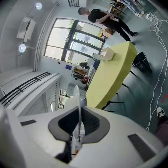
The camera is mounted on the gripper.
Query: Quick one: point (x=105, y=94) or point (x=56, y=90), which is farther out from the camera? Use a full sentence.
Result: Comparing point (x=105, y=94) and point (x=56, y=90), the more distant object is point (x=56, y=90).
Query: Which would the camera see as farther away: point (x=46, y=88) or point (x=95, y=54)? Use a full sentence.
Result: Of point (x=46, y=88) and point (x=95, y=54), the one with the larger depth is point (x=46, y=88).
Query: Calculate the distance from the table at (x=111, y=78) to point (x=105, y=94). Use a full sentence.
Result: The distance separating the table at (x=111, y=78) and point (x=105, y=94) is roughly 0.20 m.
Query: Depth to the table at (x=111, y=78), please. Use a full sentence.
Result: The camera sees the table at (x=111, y=78) at a depth of 0.52 m.
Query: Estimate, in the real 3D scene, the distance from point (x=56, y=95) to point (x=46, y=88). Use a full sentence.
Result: distance from point (x=56, y=95) to point (x=46, y=88) is roughly 2.76 m
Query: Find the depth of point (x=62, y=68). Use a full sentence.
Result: The z-distance from the camera to point (x=62, y=68) is 3.43 m.
